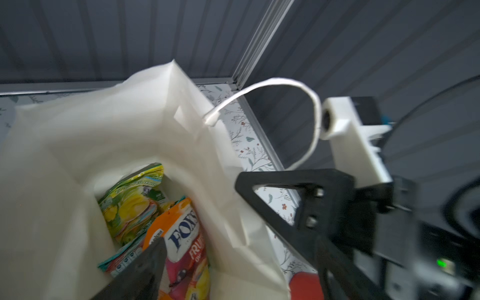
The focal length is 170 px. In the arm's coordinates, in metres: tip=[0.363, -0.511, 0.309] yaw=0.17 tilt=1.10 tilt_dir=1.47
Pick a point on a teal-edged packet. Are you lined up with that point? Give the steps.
Teal-edged packet: pixel (116, 260)
Where the gripper would land, going straight down: (183, 257)
Offset right in the picture ≈ -0.071 m
Offset up in the picture ≈ -0.002 m
Picture right, in the arm's axes = (cos(yaw), sin(yaw)) = (cos(0.17), sin(0.17)) = (0.986, 0.169)
Picture up, in the arm's axes = (-sin(yaw), cos(yaw)) = (-0.169, 0.986)
Move = offset right × picture right + offset up × picture up = -0.071 × (0.986, 0.169) + (-0.002) × (-0.169, 0.986) = (-0.070, -0.014) m
New position = tip + move = (0.363, -0.511) + (-0.070, -0.014) = (0.293, -0.525) m
Distance to move = √((-0.070)² + (-0.014)²) = 0.071 m
Lined up (within 0.02 m)? 0.071 ≥ 0.02, so no
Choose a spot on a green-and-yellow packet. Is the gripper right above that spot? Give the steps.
Green-and-yellow packet: pixel (132, 200)
Where the gripper would land, going straight down: (183, 257)
Offset right in the picture ≈ -0.078 m
Offset up in the picture ≈ 0.074 m
Picture right, in the arm's axes = (cos(yaw), sin(yaw)) = (cos(0.17), sin(0.17)) = (0.986, 0.169)
Picture up, in the arm's axes = (-sin(yaw), cos(yaw)) = (-0.169, 0.986)
Move = offset right × picture right + offset up × picture up = -0.078 × (0.986, 0.169) + 0.074 × (-0.169, 0.986) = (-0.089, 0.060) m
New position = tip + move = (0.363, -0.511) + (-0.089, 0.060) = (0.274, -0.451) m
Distance to move = √((-0.089)² + 0.060²) = 0.107 m
Lined up (within 0.02 m)? 0.107 ≥ 0.02, so no
